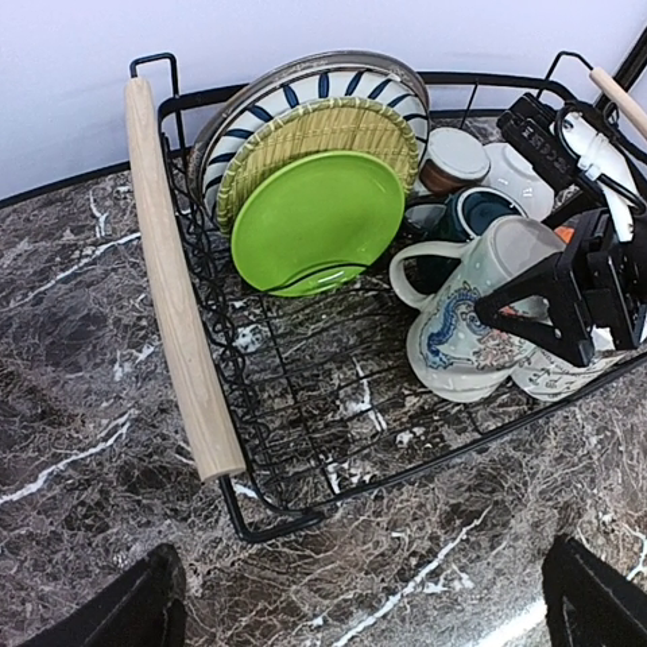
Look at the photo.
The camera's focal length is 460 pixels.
### Compared with panning left, does panning the camera right carry less or more chance of the patterned mug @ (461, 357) blocking the middle of the view? Return JSON.
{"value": "more"}

### Which half of the frame is the worse place to drop a tool that must not touch the patterned mug, right or left? Return JSON.
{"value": "right"}

